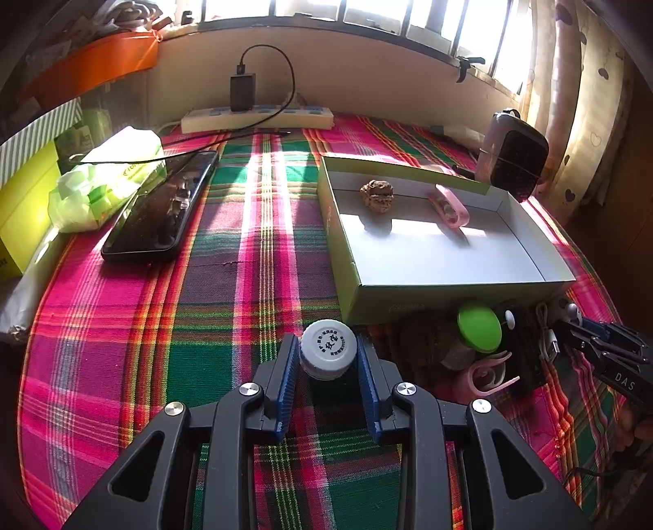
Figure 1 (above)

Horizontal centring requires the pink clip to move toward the left.
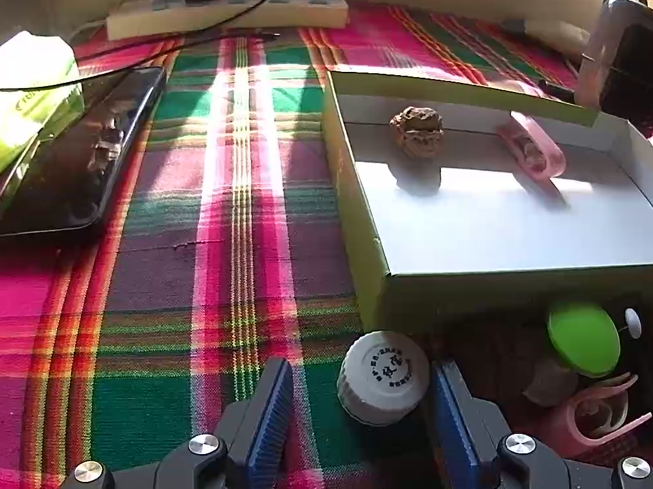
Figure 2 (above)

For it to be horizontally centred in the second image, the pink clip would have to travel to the left.
